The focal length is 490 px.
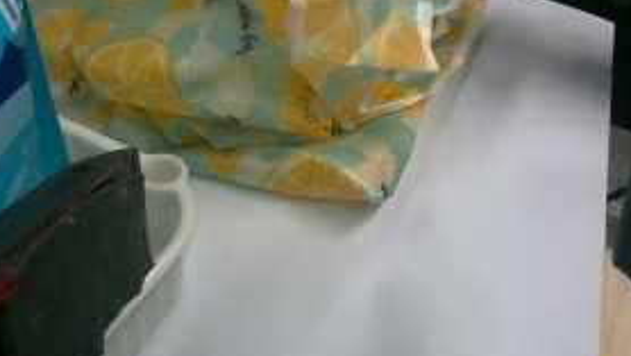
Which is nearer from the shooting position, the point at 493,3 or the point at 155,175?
the point at 155,175

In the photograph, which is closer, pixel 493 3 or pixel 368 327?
pixel 368 327

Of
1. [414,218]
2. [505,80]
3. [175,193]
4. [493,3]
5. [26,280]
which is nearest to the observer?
[26,280]

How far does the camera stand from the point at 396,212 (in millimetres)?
217

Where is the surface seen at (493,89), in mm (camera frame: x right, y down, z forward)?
(111, -55, 300)

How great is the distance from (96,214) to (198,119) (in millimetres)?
130

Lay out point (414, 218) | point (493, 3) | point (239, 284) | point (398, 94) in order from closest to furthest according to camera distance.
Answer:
point (239, 284) → point (414, 218) → point (398, 94) → point (493, 3)

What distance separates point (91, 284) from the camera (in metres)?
0.074

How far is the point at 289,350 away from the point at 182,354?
0.034 m

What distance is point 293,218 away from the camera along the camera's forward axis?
20.6 centimetres

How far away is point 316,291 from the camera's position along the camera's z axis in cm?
18.3

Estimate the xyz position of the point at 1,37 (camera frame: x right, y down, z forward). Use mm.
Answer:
(-63, -29, 100)

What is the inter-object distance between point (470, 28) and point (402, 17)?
156 millimetres

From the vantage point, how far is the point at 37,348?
0.212ft

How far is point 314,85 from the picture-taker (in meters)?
0.187

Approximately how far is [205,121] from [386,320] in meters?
0.105

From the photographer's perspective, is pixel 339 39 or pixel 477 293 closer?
pixel 339 39

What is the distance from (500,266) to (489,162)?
0.215ft

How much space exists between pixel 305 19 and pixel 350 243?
0.091m

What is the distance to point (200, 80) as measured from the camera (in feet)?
0.560

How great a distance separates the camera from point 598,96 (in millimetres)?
314

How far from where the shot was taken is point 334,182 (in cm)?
19.9

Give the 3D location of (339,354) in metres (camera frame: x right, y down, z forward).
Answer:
(0.008, 0.059, 0.168)
